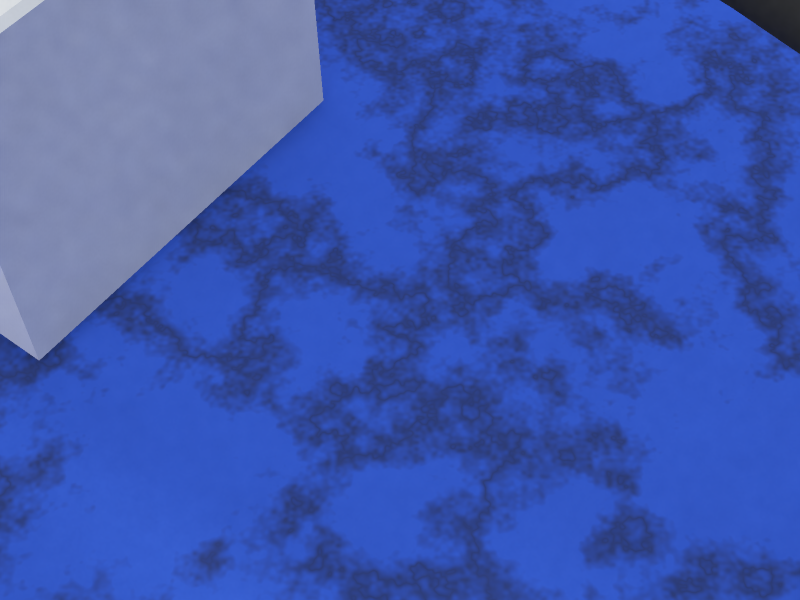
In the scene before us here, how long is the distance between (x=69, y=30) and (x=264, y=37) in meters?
0.08

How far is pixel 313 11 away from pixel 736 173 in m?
0.13

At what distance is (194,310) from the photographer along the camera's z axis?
1.243ft

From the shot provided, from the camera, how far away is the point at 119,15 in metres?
0.33

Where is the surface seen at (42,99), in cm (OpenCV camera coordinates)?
(-8.3, -4.7, 31.8)

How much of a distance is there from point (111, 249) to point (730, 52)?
0.21 meters

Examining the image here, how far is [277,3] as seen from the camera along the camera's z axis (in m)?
0.38

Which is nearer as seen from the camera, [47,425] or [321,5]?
[47,425]

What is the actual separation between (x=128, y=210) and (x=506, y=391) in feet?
0.37

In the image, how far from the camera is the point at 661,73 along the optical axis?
16.99 inches

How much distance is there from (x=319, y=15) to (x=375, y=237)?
0.10 m

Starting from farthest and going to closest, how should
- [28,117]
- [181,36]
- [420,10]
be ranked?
[420,10] → [181,36] → [28,117]

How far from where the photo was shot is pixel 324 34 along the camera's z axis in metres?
0.45

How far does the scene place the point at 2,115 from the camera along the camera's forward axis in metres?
0.31

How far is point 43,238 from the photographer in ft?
1.13

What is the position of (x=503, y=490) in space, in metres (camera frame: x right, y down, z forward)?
(0.026, 0.048, 0.343)

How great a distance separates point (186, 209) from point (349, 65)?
0.08 m

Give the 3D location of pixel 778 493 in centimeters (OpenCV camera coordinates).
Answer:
(9.4, 4.8, 34.1)

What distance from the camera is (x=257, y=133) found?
0.40m

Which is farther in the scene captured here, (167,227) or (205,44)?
(167,227)

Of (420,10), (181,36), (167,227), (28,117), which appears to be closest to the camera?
(28,117)

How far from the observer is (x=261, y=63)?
38.6 centimetres
